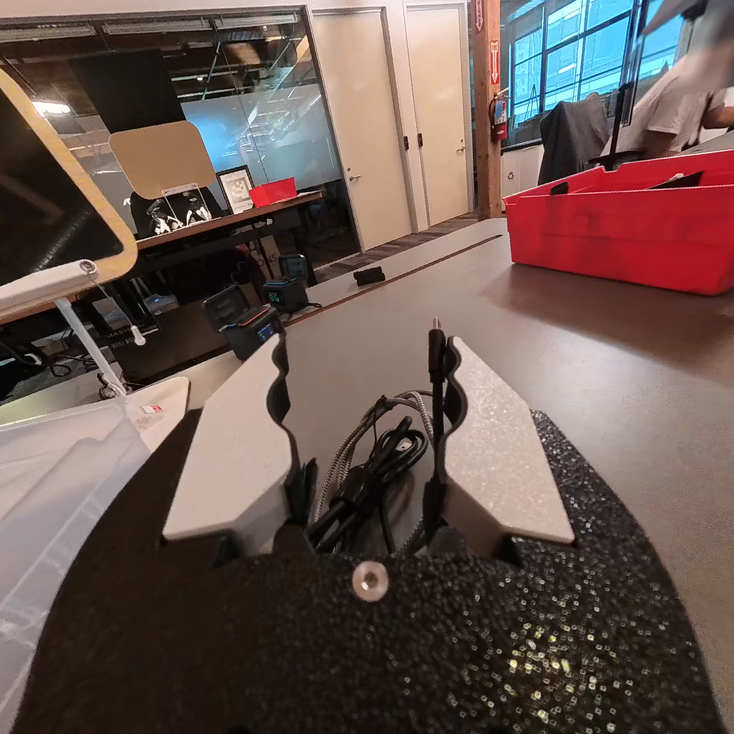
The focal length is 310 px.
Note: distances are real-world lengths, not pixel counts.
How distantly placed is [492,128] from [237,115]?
2.590 meters

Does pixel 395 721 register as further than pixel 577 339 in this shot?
No

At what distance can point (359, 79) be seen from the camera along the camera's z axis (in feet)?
11.761

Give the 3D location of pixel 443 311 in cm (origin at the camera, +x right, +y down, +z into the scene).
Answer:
(10.7, -7.7, 42.9)

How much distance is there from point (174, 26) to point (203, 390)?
412.2 centimetres

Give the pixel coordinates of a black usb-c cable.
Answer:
(436,349)

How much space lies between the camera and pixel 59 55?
251.8cm

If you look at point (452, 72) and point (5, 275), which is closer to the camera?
point (5, 275)

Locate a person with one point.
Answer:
(675, 107)

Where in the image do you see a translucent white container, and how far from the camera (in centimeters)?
(59, 496), 13.8 centimeters

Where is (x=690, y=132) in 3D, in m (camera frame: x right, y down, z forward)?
(1.546, -1.119, 1.469)

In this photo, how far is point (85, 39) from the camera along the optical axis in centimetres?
252.3

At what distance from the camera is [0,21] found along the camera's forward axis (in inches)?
87.85

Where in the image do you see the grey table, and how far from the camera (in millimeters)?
(576,377), 259 millimeters

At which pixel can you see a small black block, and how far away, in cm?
(369,276), 61.2 cm

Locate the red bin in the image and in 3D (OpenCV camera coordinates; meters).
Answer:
(619, 230), at (0.291, -0.157, 0.354)

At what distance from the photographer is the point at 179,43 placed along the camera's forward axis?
2.782 m

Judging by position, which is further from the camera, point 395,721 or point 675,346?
point 675,346

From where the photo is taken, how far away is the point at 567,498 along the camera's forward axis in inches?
2.61

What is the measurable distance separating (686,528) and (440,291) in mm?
398

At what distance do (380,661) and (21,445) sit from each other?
27.4cm

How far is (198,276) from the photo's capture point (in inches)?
63.90

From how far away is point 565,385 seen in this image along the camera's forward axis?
0.254 metres
